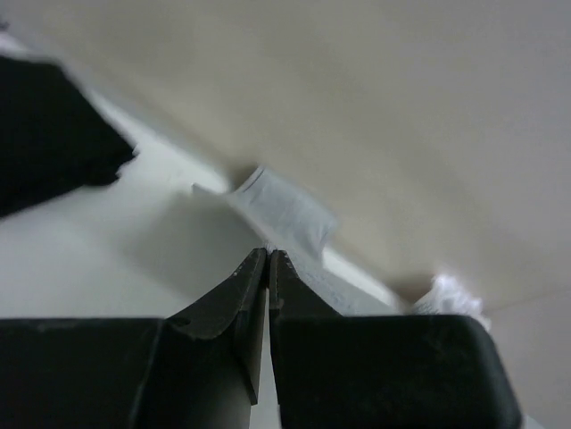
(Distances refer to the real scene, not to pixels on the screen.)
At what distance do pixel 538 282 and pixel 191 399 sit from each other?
981 mm

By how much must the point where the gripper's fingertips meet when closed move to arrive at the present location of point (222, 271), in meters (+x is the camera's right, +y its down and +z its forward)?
(-0.079, 0.061, 0.372)

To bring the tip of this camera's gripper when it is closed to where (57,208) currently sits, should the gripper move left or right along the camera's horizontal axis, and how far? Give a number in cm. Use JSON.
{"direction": "left", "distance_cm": 25.6}

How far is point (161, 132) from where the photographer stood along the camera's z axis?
1.859 feet

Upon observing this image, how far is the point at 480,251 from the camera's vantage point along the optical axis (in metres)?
0.749

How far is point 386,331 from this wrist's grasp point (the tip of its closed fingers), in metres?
0.118

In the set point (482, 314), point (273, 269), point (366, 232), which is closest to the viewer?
point (273, 269)

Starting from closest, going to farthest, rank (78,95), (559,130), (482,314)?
(78,95) → (559,130) → (482,314)

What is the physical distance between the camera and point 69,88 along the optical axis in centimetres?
43.3

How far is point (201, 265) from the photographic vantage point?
1.645ft

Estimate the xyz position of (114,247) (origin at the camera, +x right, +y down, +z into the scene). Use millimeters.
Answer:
(-204, 34, 431)

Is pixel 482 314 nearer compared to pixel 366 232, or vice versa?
pixel 366 232

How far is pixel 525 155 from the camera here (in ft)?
1.831

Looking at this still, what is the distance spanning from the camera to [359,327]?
1.31 inches

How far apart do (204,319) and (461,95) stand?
21.59 inches

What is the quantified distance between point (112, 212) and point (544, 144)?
2.118ft

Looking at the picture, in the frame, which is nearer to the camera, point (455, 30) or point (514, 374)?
point (455, 30)

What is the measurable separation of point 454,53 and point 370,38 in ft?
0.372

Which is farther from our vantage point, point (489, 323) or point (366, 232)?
point (489, 323)

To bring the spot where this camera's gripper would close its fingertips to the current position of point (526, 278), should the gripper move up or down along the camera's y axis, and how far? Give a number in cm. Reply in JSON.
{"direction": "down", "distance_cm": 11.9}

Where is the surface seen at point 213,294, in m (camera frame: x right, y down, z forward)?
(-0.018, 0.020, 0.094)

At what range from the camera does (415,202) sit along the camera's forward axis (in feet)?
2.200

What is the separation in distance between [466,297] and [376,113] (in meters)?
0.549

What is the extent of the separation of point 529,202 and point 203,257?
58.6 cm

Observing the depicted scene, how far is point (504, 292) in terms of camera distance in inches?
33.46

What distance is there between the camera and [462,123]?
1.751 feet

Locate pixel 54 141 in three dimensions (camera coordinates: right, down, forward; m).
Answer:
(-0.253, -0.088, 0.389)
